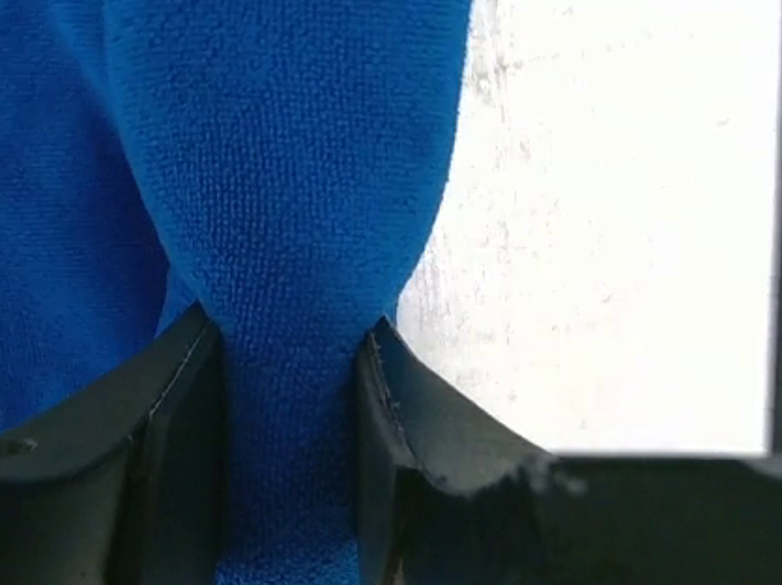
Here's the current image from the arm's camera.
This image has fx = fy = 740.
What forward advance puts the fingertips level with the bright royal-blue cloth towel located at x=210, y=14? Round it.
2 cm

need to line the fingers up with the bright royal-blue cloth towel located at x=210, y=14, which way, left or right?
left

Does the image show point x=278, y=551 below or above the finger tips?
below

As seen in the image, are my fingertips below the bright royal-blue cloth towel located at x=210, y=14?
yes

